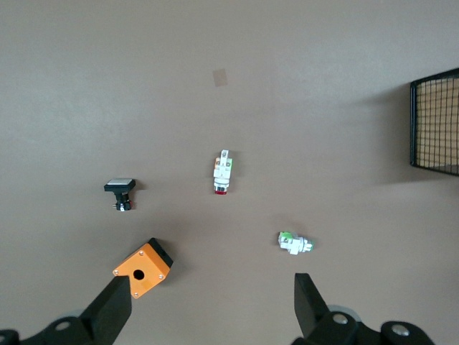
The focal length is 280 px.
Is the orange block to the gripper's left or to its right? Left
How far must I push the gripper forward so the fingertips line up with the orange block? Around 0.339 metres
